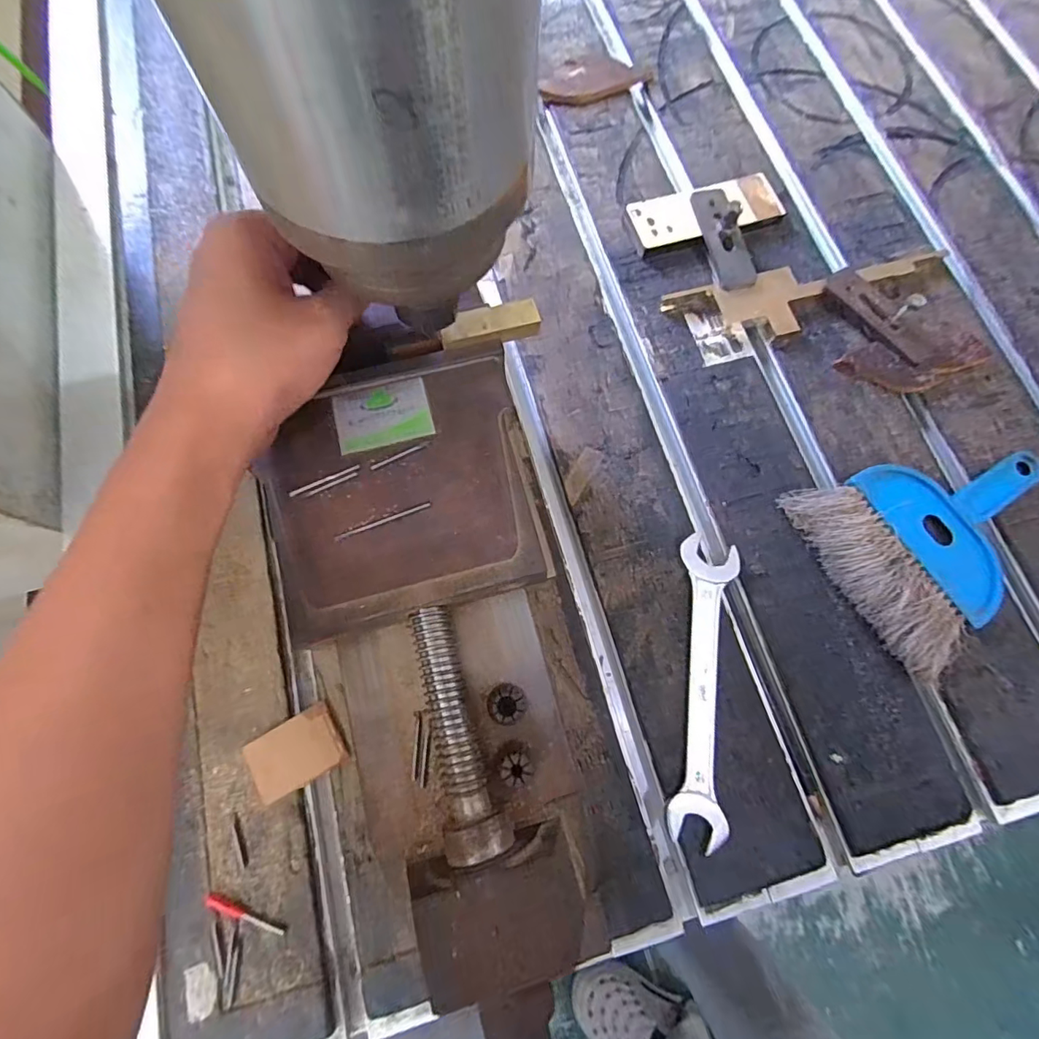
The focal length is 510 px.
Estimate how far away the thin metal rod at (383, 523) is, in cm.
25.3
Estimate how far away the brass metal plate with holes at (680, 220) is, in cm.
44.0
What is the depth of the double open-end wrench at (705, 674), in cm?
33.1
